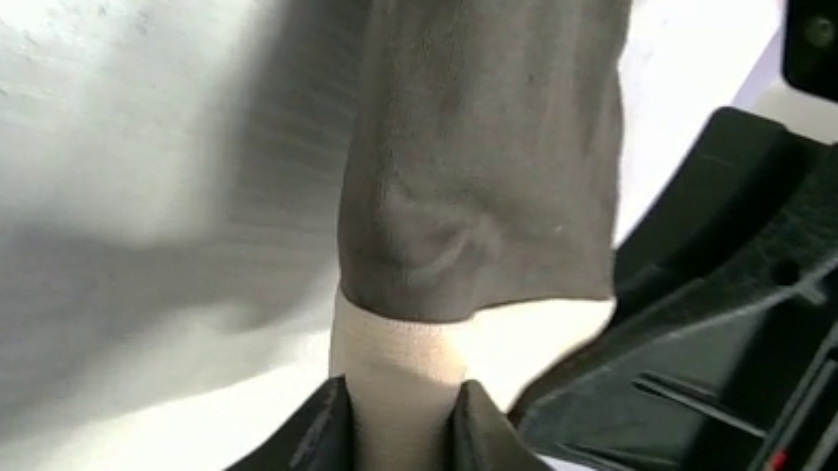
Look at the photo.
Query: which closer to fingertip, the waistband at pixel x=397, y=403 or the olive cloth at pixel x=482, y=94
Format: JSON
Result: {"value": "waistband"}
